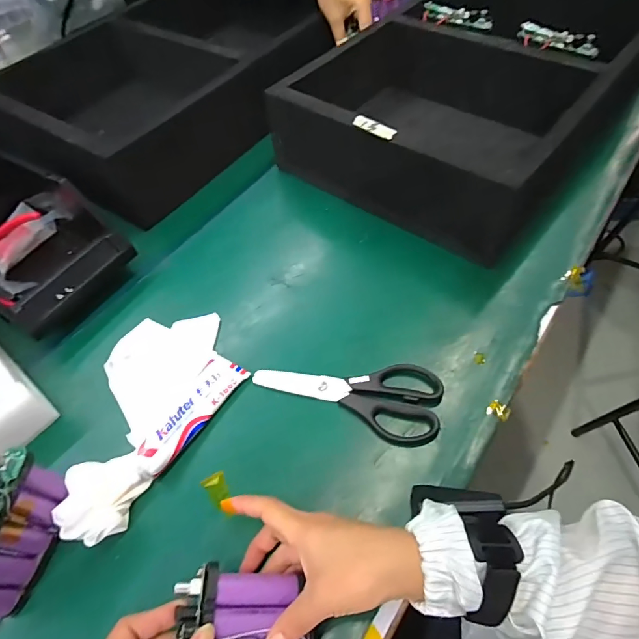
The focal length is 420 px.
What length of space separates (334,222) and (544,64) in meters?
0.36

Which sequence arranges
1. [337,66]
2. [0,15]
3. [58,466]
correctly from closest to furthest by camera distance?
1. [58,466]
2. [337,66]
3. [0,15]

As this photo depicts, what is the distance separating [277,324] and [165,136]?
0.31m

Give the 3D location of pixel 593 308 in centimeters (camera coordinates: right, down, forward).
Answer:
(90.0, -3.5, 135.2)

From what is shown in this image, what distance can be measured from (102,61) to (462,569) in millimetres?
931

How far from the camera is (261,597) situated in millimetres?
306

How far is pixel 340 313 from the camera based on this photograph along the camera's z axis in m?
0.52

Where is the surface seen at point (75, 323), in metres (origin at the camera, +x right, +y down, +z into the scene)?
(-0.293, 0.004, 0.510)

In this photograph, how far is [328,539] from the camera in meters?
0.28

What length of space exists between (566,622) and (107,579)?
0.36m

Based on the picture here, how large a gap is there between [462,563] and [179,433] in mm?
270

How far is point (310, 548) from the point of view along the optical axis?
28.7 centimetres

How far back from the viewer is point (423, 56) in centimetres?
67.6

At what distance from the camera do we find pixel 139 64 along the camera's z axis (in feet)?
2.66

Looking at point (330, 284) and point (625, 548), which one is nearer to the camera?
point (625, 548)

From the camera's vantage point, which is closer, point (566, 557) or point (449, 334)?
point (566, 557)

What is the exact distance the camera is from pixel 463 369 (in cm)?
43.2

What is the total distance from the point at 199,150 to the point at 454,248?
15.82 inches

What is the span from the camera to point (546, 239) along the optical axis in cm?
51.3

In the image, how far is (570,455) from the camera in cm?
108.4

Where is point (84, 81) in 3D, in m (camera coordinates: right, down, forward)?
(-0.414, -0.422, 0.760)

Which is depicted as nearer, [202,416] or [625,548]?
[625,548]

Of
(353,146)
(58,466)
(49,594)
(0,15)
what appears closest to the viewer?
(49,594)
